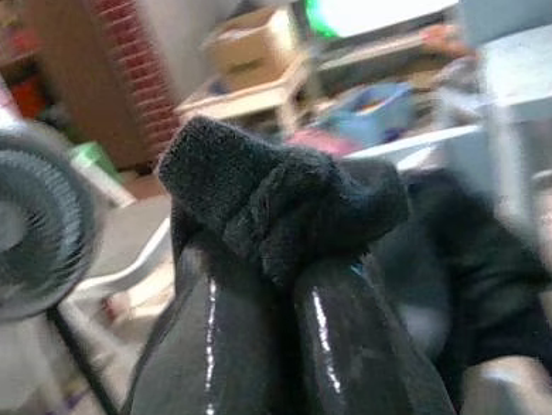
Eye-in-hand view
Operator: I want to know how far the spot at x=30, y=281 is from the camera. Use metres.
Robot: 0.731 m.
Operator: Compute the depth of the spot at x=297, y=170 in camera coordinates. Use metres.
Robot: 0.074 m.
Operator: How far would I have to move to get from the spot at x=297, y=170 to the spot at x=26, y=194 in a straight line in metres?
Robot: 0.731 m.
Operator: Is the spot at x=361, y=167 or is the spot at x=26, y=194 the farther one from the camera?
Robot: The spot at x=26, y=194.
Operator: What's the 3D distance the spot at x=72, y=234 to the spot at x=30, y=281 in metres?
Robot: 0.082 m.
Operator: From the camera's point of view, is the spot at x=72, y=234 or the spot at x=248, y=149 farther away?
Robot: The spot at x=72, y=234.
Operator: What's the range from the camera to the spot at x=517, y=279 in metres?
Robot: 0.487 m.
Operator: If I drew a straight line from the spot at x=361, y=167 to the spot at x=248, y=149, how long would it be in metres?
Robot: 0.017 m.
